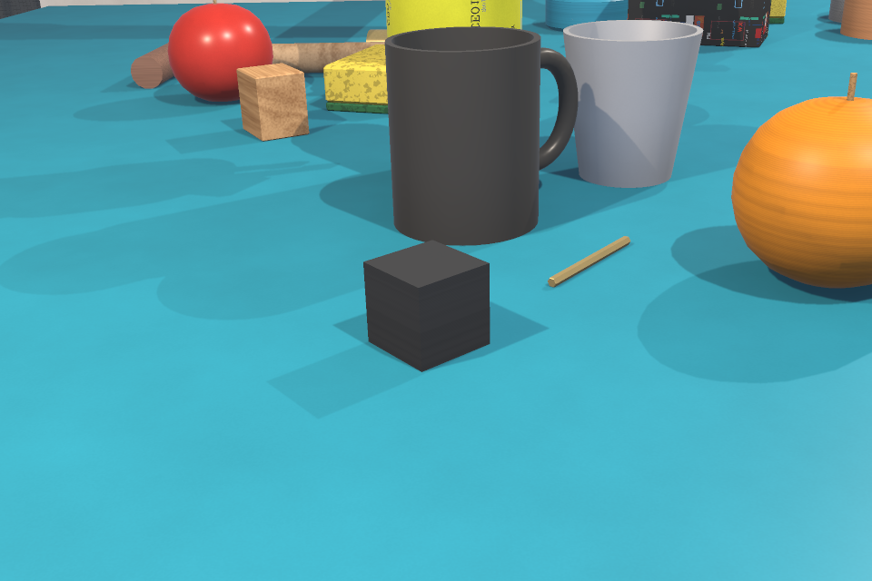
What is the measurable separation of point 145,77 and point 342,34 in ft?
0.973

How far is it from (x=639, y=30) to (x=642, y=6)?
1.322 feet

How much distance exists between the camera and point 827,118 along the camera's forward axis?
352 mm

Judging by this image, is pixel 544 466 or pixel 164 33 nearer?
pixel 544 466

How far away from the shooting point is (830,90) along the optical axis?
2.320ft

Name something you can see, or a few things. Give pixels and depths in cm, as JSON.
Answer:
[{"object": "cup", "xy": [630, 97], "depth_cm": 48.2}, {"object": "block", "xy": [272, 101], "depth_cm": 61.3}]

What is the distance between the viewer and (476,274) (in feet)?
1.086

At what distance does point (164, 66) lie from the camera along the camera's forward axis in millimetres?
789

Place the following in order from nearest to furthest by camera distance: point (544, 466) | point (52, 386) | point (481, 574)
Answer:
1. point (481, 574)
2. point (544, 466)
3. point (52, 386)

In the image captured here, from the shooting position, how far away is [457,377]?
32.4cm

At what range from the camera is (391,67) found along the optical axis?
0.426 m

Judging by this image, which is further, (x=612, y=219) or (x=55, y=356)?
(x=612, y=219)

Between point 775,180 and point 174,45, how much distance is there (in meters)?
0.487

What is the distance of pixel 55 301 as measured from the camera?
39.3 centimetres

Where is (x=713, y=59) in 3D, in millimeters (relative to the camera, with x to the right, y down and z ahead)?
(242, -201, 831)

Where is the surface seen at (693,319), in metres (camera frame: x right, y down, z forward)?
(0.097, 0.011, 0.360)

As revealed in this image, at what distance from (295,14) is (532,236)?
32.57 inches

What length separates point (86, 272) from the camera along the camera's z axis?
16.57 inches
